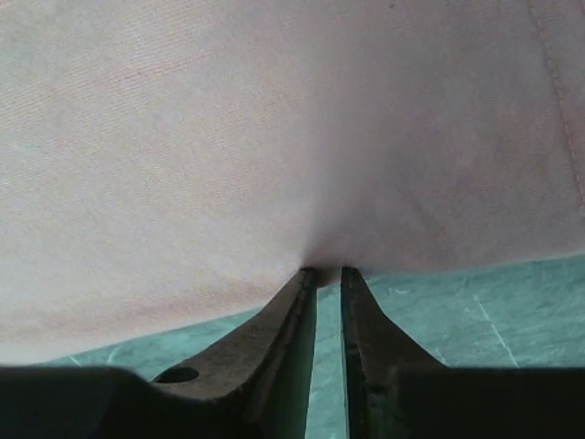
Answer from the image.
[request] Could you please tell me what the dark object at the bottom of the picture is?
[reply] It is a dark gripper with two pointed fingers.
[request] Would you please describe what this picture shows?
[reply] A dark two-fingered gripper is at the edge of a pale pinkish cloth lying on a green surface with light markings.
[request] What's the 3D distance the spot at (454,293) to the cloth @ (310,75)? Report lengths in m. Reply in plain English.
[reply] Measured point to point, the spot at (454,293) and the cloth @ (310,75) are 0.086 meters apart.
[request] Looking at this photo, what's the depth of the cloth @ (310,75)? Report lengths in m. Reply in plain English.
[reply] Judging by eye, the cloth @ (310,75) is 0.101 meters from the camera.
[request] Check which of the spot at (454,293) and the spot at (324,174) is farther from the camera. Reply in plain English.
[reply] Of the spot at (454,293) and the spot at (324,174), the one farther from the camera is the spot at (454,293).
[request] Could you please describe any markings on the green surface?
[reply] The green surface has faint, pale lines and scuff-like marks on it.
